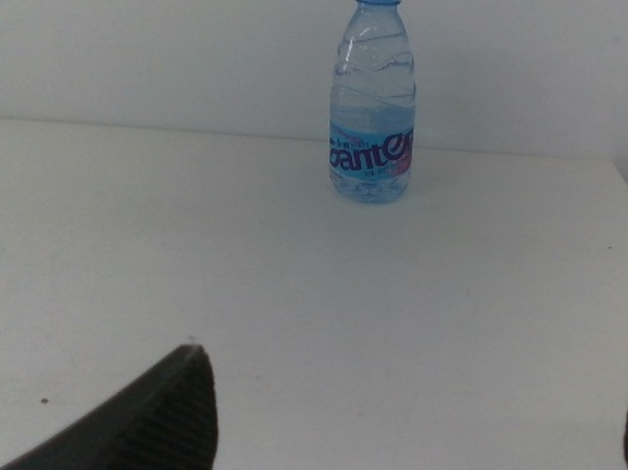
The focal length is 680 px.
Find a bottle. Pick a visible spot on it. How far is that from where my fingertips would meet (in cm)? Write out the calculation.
Where the fingertips would meet: at (418, 401), depth ≈ 11.9 cm
Bottle: at (375, 89), depth ≈ 49.5 cm
Ahead = object depth - fingertip depth = 49.5 - 11.9 = 37.6 cm
Right of the fingertips ≈ -0.8 cm
Down from the fingertips ≈ -12.7 cm
Total distance = sqrt(ahead^2 + right^2 + down^2) = sqrt(37.6^2 + (-0.8)^2 + (-12.7)^2) = 39.7 cm
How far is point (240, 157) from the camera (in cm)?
60.2
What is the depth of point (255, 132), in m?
0.641
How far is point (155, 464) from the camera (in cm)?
9.4
